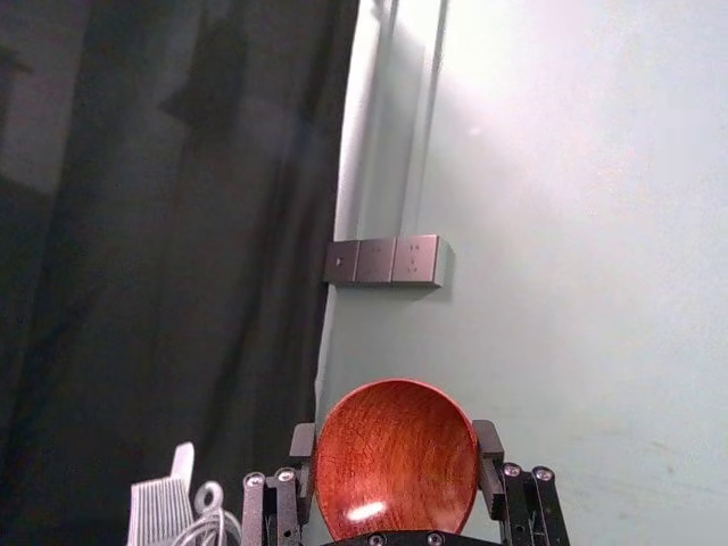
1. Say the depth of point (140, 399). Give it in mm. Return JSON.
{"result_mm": 757}
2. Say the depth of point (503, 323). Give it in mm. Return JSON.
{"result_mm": 715}
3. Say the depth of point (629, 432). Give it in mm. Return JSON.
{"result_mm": 581}
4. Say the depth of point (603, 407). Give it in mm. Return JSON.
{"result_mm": 606}
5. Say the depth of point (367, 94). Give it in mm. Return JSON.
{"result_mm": 1002}
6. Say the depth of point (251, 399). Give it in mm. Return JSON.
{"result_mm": 856}
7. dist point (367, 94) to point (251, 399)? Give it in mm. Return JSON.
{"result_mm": 696}
